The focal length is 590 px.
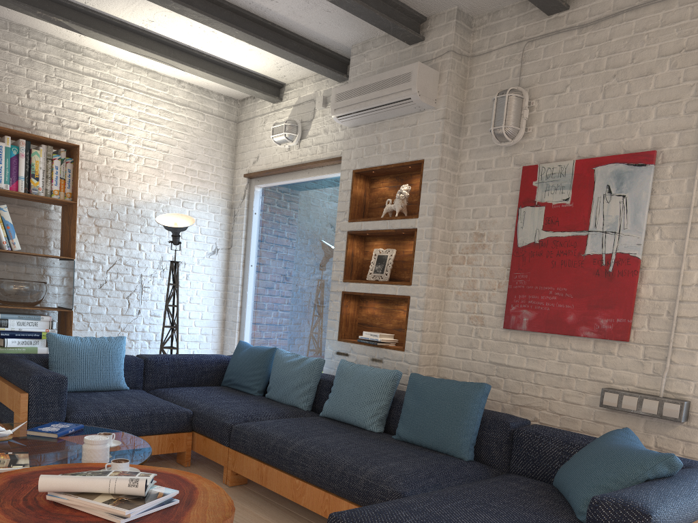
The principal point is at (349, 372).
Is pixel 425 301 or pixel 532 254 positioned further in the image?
pixel 425 301

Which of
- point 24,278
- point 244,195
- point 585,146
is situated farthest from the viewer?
point 244,195

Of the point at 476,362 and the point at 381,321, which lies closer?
the point at 476,362

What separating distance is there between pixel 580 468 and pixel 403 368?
168 centimetres

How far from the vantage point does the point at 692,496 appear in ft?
6.73

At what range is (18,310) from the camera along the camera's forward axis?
187 inches

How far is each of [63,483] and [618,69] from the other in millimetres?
3236

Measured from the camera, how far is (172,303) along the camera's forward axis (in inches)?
221

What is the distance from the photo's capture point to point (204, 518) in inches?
75.5

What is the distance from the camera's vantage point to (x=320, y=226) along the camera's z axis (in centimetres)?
504

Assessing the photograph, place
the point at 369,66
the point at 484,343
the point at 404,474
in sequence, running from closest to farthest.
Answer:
1. the point at 404,474
2. the point at 484,343
3. the point at 369,66

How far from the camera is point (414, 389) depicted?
340 cm

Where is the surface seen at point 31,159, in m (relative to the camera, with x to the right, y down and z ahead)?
(-2.32, -1.56, 4.35)

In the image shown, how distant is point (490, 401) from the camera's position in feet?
12.1

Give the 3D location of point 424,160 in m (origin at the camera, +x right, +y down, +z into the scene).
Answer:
(0.49, -1.37, 3.84)

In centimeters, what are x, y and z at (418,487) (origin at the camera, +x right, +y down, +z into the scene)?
(31, 52, 268)

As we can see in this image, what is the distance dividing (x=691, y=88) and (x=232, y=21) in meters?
2.82

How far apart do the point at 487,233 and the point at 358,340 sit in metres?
1.18

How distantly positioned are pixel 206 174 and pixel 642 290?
163 inches

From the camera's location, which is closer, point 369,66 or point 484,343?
point 484,343

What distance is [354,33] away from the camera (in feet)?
13.6

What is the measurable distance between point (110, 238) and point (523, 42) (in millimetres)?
3590

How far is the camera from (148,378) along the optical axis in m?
4.50
